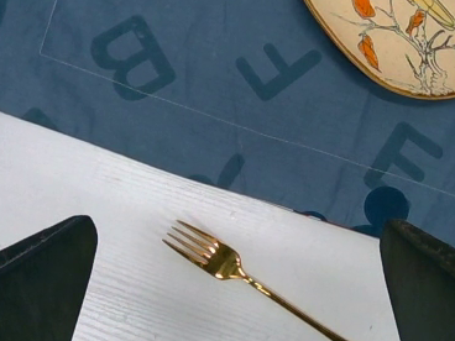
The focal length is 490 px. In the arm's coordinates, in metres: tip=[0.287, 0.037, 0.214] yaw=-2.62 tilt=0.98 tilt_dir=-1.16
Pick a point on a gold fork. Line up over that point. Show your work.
Gold fork: at (213, 256)
Going straight down, the gripper lands at: (205, 219)
Gap right in the picture ≈ 0.006 m
Gap up in the picture ≈ -0.025 m
Picture right, in the arm's axes = (cos(yaw), sin(yaw)) = (cos(-2.62), sin(-2.62)) = (-0.867, -0.498)
Picture up, in the arm's axes = (-sin(yaw), cos(yaw)) = (0.498, -0.867)
Move = gap right × picture right + gap up × picture up = 0.006 × (-0.867, -0.498) + (-0.025) × (0.498, -0.867) = (-0.018, 0.019) m
Target = tip + move = (0.287, 0.037) + (-0.018, 0.019) = (0.269, 0.056) m
Length of the move = √((-0.018)² + 0.019²) = 0.026 m
Lined up to begin with (within 0.02 m)? 0.026 ≥ 0.02, so no
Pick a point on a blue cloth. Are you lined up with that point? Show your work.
Blue cloth: at (144, 27)
Going straight down, the gripper lands at: (205, 219)
Gap right in the picture ≈ -0.046 m
Gap up in the picture ≈ 0.137 m
Picture right, in the arm's axes = (cos(yaw), sin(yaw)) = (cos(-2.62), sin(-2.62)) = (-0.867, -0.498)
Picture up, in the arm's axes = (-sin(yaw), cos(yaw)) = (0.498, -0.867)
Move = gap right × picture right + gap up × picture up = -0.046 × (-0.867, -0.498) + 0.137 × (0.498, -0.867) = (0.108, -0.096) m
Target = tip + move = (0.287, 0.037) + (0.108, -0.096) = (0.395, -0.059) m
Length of the move = √(0.108² + (-0.096)²) = 0.144 m
Lined up (within 0.02 m)? 0.144 ≥ 0.02, so no
